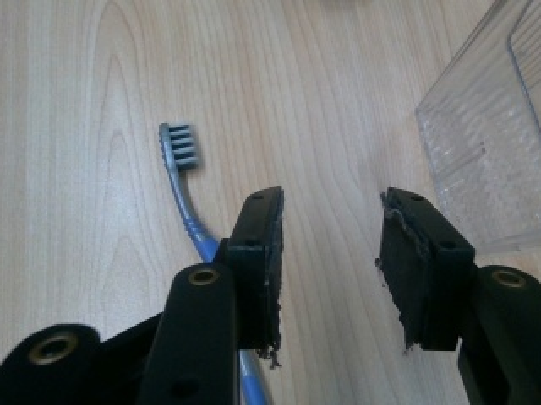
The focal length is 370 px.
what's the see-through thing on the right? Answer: a clear plastic container
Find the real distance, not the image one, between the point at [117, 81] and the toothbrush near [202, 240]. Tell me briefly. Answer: Straight line: 10.9 cm.
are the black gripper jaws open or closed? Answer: open
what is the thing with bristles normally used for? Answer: brushing teeth
